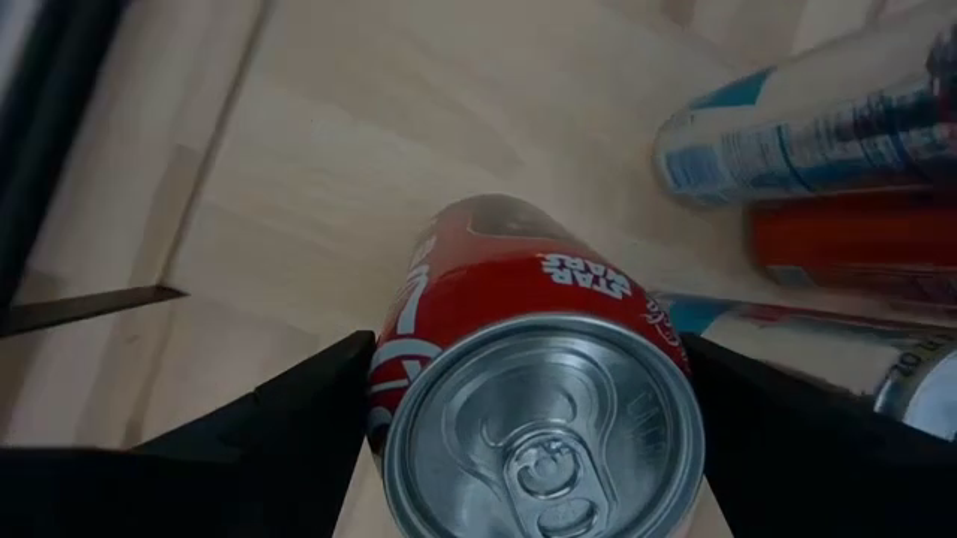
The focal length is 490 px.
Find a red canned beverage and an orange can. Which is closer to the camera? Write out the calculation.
Red canned beverage: pixel (536, 434), depth ≈ 8.1 cm
Orange can: pixel (869, 244), depth ≈ 19.4 cm
Comparison: 8.1 < 19.4
Closer: red canned beverage
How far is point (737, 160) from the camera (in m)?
0.188
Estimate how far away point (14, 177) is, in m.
0.207
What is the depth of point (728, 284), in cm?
25.7
